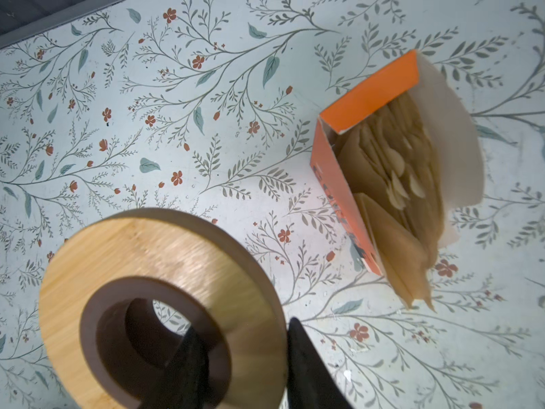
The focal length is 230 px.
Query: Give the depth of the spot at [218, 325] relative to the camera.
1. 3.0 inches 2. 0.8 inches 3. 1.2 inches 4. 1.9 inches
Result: 1.
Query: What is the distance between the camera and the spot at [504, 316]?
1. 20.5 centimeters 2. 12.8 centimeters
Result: 1.
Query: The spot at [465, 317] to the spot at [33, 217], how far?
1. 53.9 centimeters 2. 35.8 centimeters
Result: 1.
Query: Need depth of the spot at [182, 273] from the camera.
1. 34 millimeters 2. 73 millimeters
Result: 2.
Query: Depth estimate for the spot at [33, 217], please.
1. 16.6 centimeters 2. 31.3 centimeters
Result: 2.
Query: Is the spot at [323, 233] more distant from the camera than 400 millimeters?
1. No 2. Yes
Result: 1.
